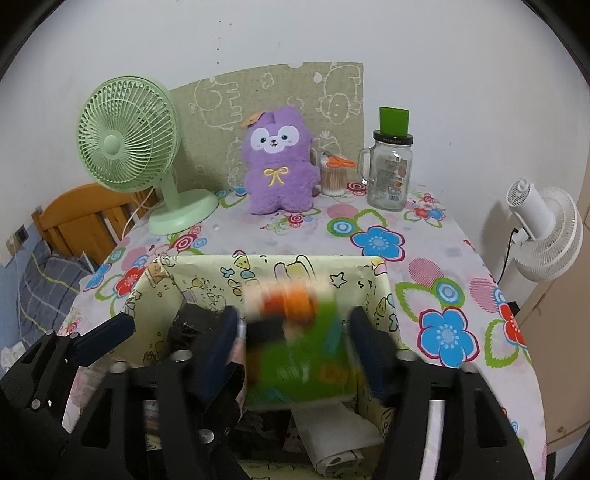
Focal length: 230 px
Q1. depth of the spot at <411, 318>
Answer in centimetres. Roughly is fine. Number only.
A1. 22

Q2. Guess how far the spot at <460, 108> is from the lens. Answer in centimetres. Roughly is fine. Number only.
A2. 35

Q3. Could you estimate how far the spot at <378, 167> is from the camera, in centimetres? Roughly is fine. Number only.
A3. 36

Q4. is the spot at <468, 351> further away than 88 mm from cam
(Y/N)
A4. Y.

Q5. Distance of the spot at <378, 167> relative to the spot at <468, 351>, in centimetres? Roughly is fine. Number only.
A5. 32

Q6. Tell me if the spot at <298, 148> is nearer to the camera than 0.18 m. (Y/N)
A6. N.

